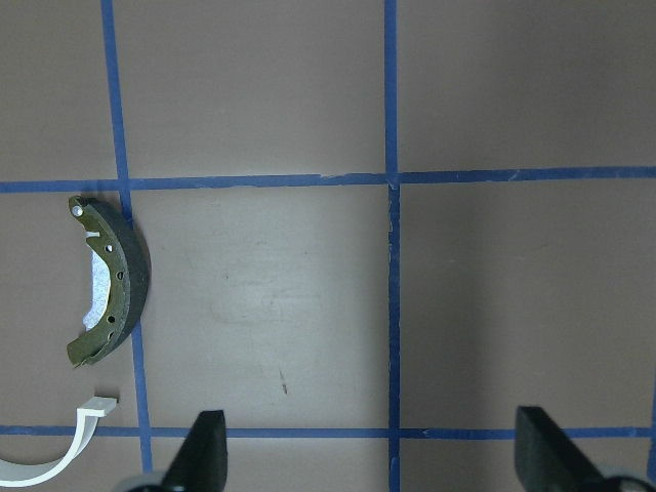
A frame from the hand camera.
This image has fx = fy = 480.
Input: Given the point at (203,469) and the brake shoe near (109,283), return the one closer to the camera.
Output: the point at (203,469)
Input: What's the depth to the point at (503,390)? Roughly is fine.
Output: around 44 centimeters
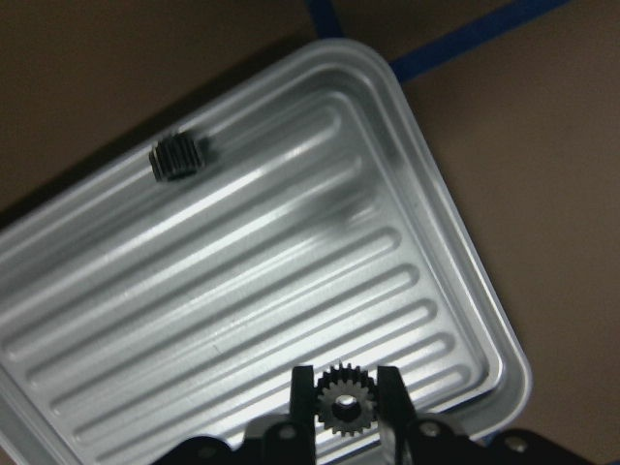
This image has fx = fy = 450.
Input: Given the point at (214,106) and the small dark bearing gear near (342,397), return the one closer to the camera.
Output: the small dark bearing gear near (342,397)
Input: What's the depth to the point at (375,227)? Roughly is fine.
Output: around 21 centimeters
